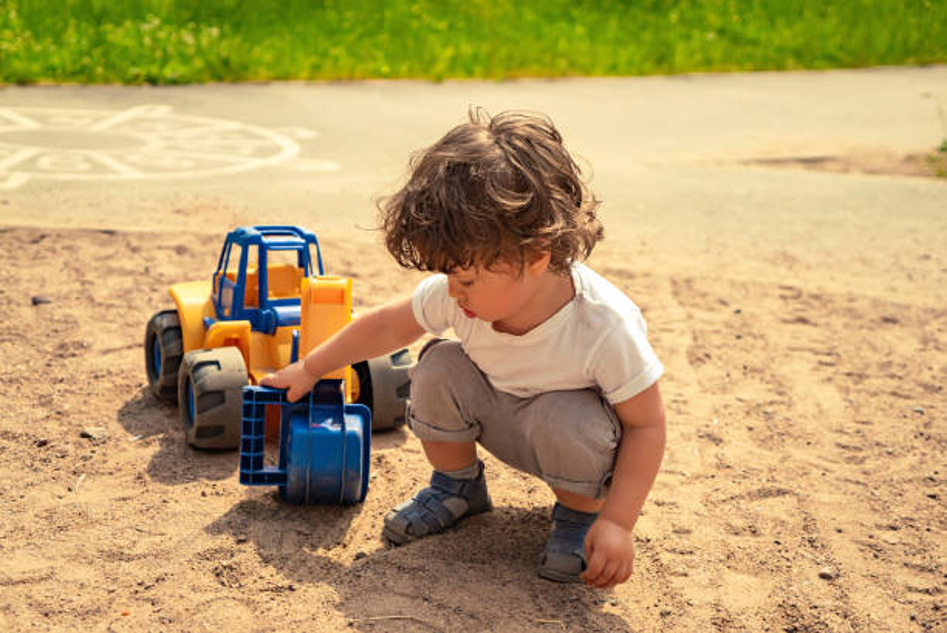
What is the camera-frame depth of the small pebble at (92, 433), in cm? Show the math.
Opposite edges: (79, 432), (107, 434)
Real size across the line of sight ~ 8.2 cm
Apparent size = sqrt((107 - 79)**2 + (434 - 432)**2) = 28 px
Focal length ~ 1030 px
Distance from the camera = focal length * real size / apparent size = 1030 * 8.2 / 28 = 301.6 cm
